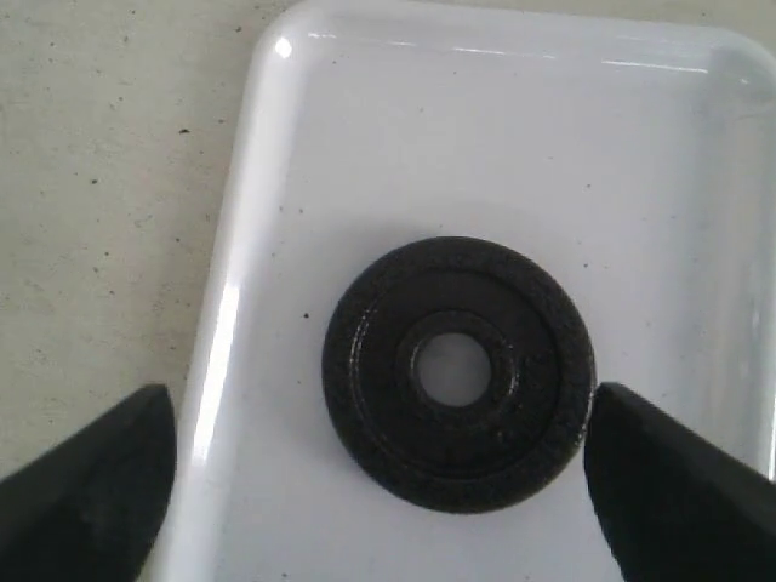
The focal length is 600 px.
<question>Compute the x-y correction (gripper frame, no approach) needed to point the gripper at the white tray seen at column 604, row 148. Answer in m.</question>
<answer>Go 0.083 m right and 0.035 m up.</answer>
